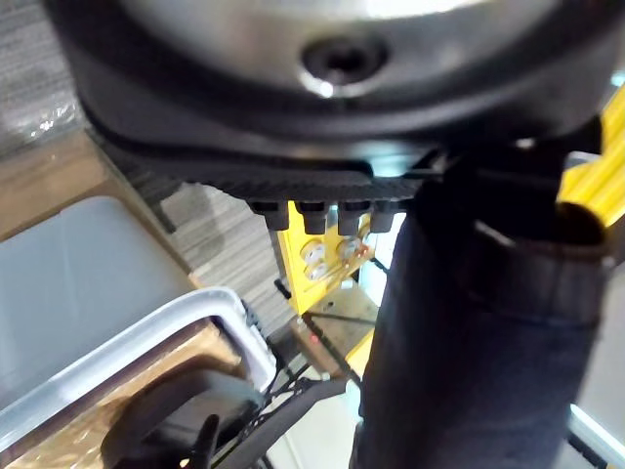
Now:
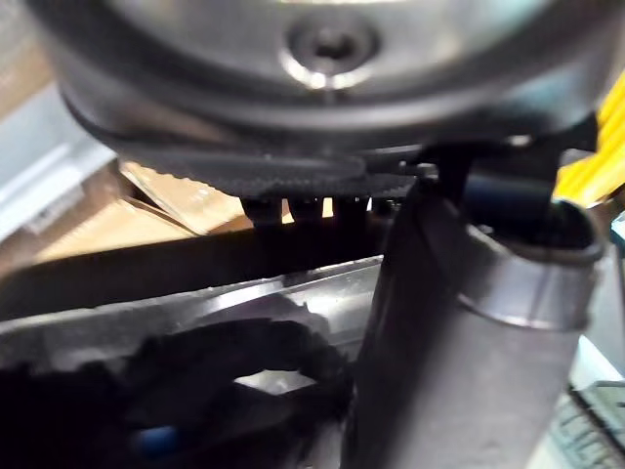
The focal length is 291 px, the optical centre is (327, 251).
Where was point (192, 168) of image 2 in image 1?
on the gripper
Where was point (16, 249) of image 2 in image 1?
out of view
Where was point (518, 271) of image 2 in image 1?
moved
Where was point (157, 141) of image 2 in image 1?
on the gripper
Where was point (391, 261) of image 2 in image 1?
on the gripper
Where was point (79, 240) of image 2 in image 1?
out of view
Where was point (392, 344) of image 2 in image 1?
on the gripper
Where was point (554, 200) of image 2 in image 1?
on the gripper
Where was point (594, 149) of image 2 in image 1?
on the gripper
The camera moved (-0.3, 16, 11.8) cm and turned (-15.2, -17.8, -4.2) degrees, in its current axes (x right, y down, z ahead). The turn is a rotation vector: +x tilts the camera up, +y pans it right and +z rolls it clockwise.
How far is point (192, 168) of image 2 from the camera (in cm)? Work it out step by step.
Match in image 1: it moves with the camera, so can't triangulate
Depth by eye ~ 6.2 cm
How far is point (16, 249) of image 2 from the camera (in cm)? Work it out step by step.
Match in image 1: out of view, so can't triangulate
Depth by eye ~ 30.3 cm
